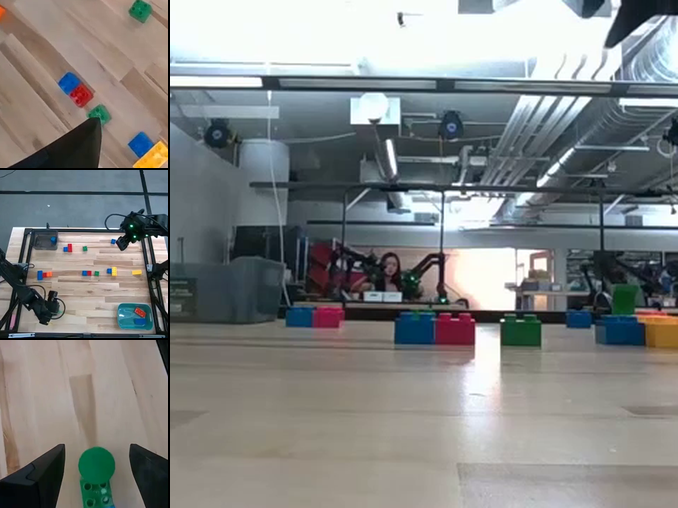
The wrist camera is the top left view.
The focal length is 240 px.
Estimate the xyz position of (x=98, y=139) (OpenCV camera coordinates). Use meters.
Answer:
(0.006, 0.023, 0.100)

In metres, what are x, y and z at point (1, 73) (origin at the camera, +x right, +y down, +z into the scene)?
(-0.166, -0.021, 0.548)

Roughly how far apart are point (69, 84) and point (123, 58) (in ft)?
0.37

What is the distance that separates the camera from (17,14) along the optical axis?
0.56 meters

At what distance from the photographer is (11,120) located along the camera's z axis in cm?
52.2

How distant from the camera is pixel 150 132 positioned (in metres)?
0.41

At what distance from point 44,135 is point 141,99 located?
0.20 m

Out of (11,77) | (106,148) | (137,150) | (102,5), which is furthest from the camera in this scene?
(11,77)

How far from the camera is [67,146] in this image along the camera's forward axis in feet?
0.26

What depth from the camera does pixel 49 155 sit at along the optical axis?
7.3cm

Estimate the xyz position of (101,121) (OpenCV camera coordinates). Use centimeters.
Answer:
(3.3, 6.8, 43.8)

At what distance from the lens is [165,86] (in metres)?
0.42

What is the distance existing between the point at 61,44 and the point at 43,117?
0.15 metres

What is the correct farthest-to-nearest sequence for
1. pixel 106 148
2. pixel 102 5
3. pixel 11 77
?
pixel 11 77 > pixel 102 5 > pixel 106 148

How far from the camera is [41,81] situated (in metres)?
0.51

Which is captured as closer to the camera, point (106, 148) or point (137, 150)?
point (137, 150)

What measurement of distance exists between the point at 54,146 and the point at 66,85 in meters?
0.39

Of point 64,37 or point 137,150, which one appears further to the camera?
point 64,37

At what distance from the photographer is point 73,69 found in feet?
1.60

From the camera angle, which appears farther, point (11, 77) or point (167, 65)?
point (11, 77)

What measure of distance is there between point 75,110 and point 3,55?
0.671 ft

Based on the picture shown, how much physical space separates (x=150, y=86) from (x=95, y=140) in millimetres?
353

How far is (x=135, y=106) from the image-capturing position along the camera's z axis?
1.417 feet
